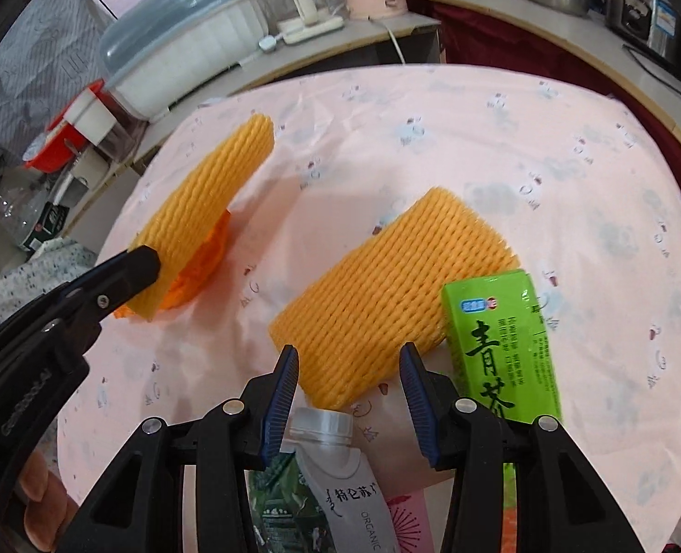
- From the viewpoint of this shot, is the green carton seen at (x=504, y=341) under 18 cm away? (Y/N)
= Y
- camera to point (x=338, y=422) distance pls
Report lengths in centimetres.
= 10.7
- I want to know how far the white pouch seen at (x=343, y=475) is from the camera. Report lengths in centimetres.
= 9.2
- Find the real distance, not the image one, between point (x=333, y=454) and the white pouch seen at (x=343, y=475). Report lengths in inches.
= 0.4
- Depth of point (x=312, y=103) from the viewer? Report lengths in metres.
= 0.263
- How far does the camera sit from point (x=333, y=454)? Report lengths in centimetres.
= 9.8
